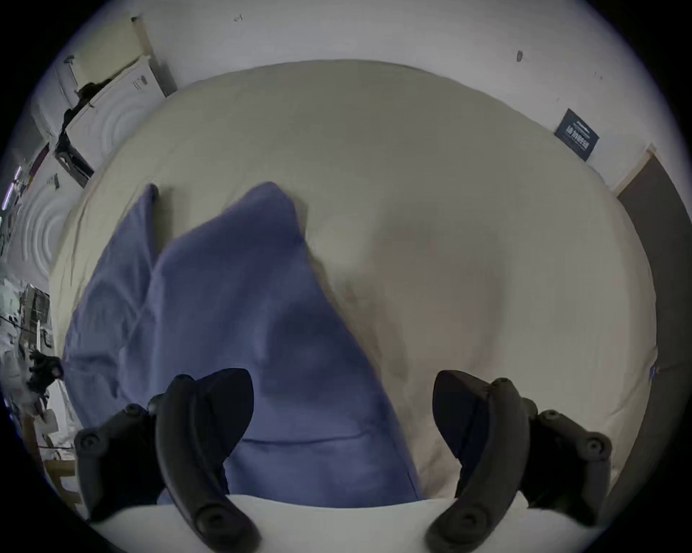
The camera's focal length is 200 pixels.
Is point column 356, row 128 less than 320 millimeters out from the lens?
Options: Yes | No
Yes

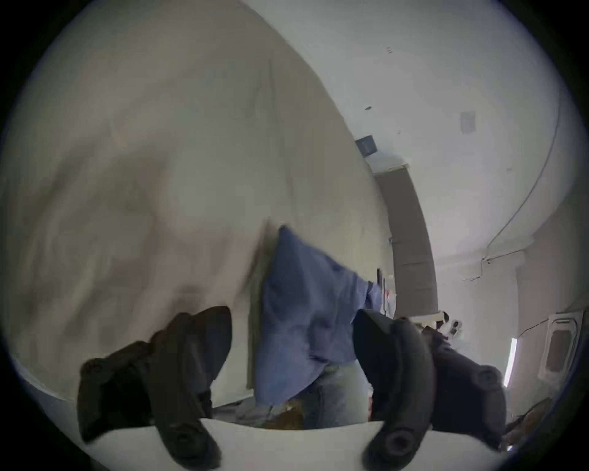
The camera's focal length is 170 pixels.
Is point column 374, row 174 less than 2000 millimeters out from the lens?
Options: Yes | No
Yes

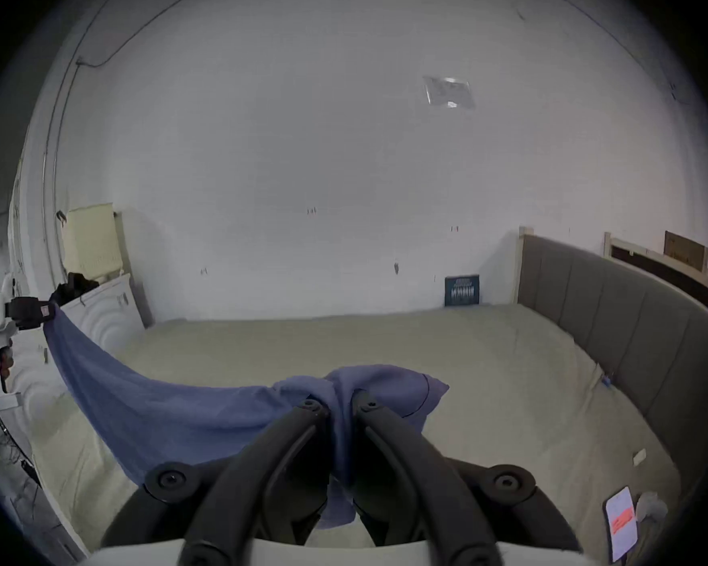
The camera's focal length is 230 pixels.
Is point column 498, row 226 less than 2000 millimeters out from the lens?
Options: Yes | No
Yes

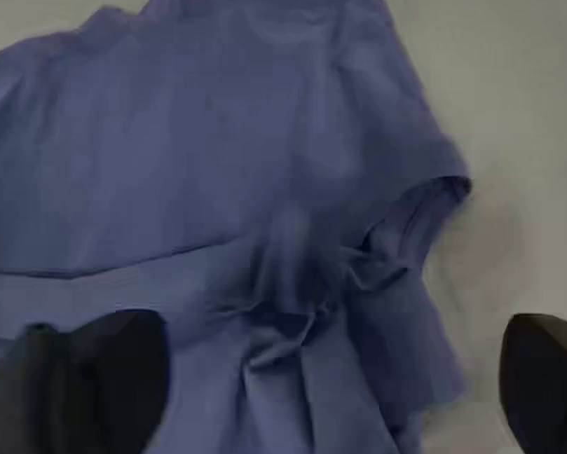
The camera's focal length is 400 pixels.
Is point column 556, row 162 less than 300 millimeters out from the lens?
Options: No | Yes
Yes

